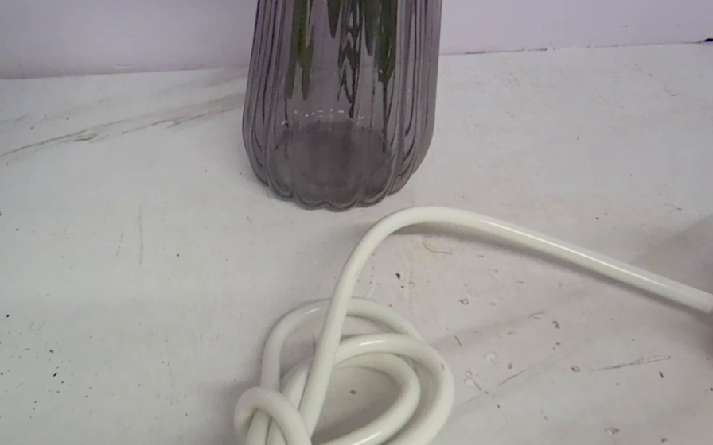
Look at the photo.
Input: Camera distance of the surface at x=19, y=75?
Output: 0.389 meters.
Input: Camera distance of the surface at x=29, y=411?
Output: 0.184 meters.
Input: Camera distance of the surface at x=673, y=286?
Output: 0.265 meters.
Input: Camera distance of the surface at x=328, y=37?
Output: 0.256 meters.
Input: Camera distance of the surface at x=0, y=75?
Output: 0.387 meters.
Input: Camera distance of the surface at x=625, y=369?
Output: 0.238 meters.
